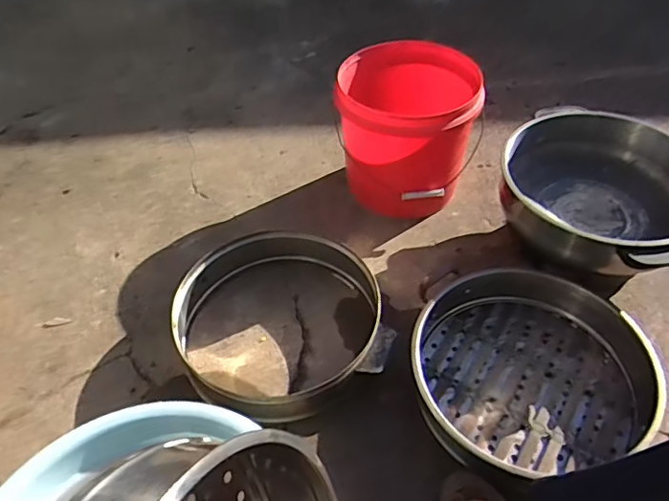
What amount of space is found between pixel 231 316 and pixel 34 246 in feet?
1.42

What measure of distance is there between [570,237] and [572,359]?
0.592 feet

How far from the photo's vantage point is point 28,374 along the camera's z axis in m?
0.84

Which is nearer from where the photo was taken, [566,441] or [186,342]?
[566,441]

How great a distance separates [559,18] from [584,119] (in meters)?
0.67

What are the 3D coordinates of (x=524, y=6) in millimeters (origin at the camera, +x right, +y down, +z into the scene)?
(523, -675, 1526)

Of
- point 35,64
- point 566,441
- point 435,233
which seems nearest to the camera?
point 566,441

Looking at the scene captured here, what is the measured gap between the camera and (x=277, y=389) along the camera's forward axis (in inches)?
31.50

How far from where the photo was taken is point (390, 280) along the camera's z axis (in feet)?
3.05

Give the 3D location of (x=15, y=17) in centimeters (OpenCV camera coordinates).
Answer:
(-89.0, -65.0, 154.3)

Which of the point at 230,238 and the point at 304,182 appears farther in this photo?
the point at 304,182

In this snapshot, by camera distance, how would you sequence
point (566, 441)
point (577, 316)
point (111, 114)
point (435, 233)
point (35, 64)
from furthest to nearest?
1. point (35, 64)
2. point (111, 114)
3. point (435, 233)
4. point (577, 316)
5. point (566, 441)

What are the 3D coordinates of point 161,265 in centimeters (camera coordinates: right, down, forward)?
(-30.5, 2.6, 97.3)

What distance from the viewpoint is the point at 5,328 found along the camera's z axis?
2.940 feet

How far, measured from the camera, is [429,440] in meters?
0.73

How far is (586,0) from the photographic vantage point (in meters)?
1.41

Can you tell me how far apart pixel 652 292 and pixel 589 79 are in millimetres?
716

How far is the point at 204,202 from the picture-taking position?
107.7 cm

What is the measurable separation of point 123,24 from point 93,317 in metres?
1.01

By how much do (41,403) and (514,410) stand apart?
67.6 cm

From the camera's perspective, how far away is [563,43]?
1.43 meters

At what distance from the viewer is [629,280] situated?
92.9cm

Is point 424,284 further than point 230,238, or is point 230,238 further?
point 230,238
